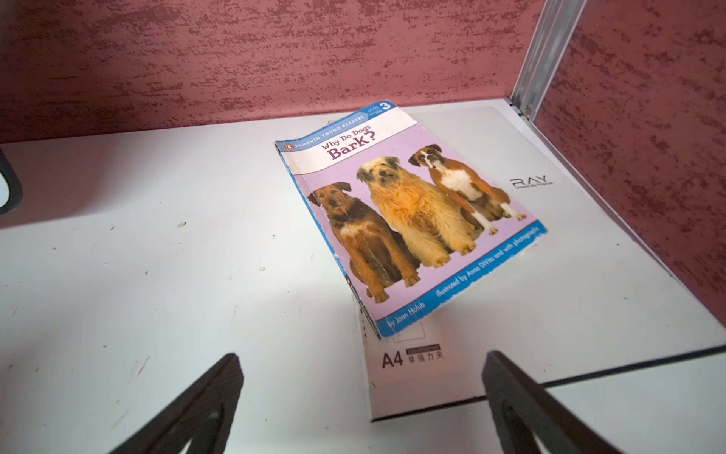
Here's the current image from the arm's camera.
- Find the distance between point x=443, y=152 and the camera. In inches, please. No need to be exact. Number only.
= 10
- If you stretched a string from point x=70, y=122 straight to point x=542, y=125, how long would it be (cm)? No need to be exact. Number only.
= 75
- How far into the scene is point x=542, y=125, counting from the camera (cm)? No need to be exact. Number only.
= 40
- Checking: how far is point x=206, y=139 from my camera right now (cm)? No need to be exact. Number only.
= 36
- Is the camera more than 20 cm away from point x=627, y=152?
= Yes
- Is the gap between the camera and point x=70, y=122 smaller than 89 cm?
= Yes
